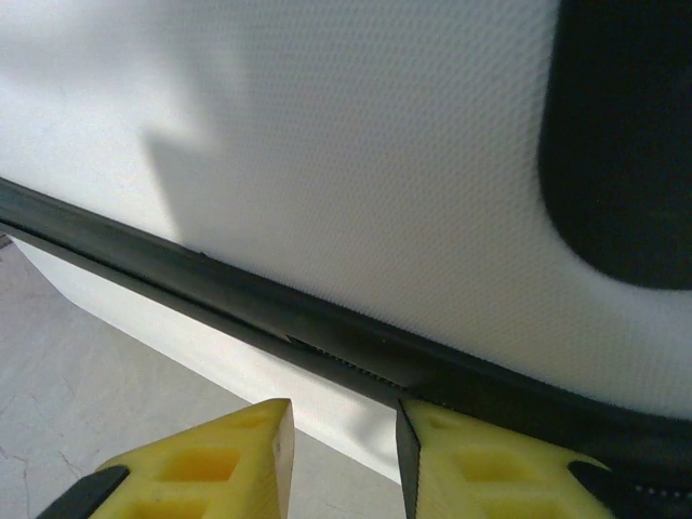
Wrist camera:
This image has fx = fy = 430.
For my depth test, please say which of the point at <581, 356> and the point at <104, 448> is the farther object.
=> The point at <104, 448>.
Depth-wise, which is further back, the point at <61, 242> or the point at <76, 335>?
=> The point at <76, 335>.
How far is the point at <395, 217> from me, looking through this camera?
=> 0.063 m.
